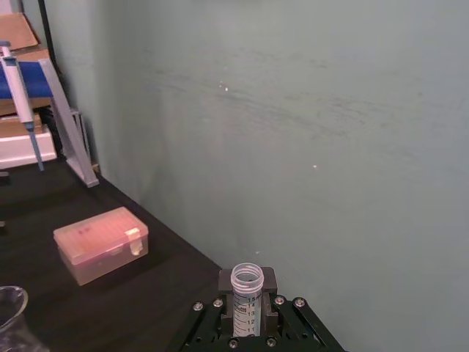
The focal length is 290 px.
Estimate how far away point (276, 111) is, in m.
0.721
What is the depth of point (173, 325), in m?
0.374
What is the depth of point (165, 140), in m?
1.091
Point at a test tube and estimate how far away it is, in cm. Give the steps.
Pixel: (246, 274)
Opposite edges: (234, 299), (260, 299)
Apparent span = 260 - 234 = 26 px
Physical span ~ 1.3 cm
Distance = focal length * physical span / apparent span = 290 * 1.3 / 26 = 14.5 cm
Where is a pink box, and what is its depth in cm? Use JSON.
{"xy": [97, 245], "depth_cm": 41.5}
